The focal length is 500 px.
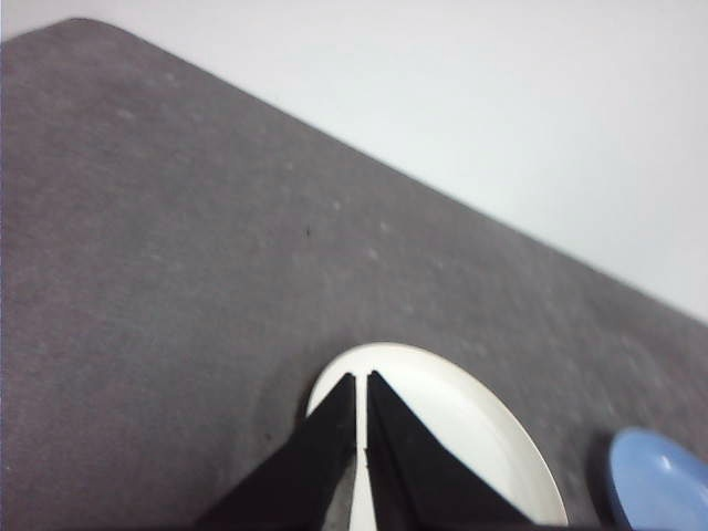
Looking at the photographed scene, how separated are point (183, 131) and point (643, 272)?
0.764 metres

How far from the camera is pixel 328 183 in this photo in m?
0.614

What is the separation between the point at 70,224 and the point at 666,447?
57.7cm

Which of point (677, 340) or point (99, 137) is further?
point (677, 340)

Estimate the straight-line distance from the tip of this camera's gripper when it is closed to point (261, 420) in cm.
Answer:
21.6

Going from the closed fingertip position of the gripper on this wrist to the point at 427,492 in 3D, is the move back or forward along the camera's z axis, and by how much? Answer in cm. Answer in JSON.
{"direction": "back", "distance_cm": 5.0}

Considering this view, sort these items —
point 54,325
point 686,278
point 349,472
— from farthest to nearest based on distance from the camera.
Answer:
point 686,278
point 54,325
point 349,472

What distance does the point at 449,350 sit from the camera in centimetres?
48.0

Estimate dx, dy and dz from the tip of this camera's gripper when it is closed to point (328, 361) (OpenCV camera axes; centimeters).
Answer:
(-2.8, 4.4, 26.5)

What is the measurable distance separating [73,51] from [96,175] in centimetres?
22.7

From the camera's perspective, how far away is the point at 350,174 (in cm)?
66.6

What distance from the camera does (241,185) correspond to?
512mm

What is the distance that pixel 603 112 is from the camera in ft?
2.333

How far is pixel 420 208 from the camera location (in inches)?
27.48

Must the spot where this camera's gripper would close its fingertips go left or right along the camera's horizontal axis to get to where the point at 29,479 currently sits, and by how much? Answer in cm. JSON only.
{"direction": "left", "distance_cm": 15.5}

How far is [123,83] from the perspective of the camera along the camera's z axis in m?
0.547

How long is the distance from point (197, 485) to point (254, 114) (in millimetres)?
501

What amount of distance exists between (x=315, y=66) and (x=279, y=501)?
0.673m

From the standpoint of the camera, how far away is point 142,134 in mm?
489

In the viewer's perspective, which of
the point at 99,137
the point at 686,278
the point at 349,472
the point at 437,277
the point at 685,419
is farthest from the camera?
the point at 686,278

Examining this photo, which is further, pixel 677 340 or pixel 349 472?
pixel 677 340

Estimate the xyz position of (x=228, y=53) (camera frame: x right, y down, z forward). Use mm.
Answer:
(-175, -279, 662)

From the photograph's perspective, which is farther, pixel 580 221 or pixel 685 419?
pixel 580 221

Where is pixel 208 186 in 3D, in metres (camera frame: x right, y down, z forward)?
(-0.147, -0.076, 0.480)

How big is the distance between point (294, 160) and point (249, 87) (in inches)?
6.07

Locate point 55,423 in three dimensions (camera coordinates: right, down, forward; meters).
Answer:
(-0.156, 0.080, 0.257)

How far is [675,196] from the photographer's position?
0.788m
